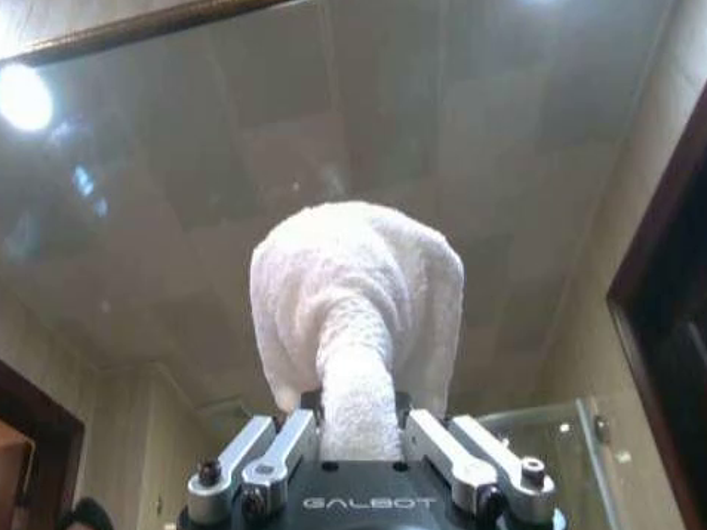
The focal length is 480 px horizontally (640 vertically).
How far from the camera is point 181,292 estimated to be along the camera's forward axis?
1837mm

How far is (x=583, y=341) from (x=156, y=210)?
1.75 m

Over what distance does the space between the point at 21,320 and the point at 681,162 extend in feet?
7.22

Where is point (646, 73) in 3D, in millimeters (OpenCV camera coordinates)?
(843, -416, 1412)

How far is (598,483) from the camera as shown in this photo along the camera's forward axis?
2.04 meters

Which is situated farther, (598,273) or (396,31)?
(598,273)

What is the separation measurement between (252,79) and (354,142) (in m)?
0.34

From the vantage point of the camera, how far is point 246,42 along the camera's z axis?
1.20 metres

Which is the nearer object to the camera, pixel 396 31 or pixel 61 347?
pixel 396 31

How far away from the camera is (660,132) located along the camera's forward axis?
140.2cm

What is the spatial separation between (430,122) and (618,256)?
802 millimetres

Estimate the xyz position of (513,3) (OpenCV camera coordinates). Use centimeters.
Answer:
(40.3, -49.8, 122.2)

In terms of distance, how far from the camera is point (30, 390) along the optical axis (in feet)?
5.77

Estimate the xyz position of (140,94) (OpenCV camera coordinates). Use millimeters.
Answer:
(-574, -345, 1250)

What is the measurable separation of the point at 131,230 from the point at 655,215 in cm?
163.1

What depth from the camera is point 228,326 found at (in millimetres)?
2027

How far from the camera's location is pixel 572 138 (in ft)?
5.07

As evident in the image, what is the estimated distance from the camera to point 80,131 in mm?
1305

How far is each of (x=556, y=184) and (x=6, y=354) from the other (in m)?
2.00

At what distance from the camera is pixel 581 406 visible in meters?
2.14
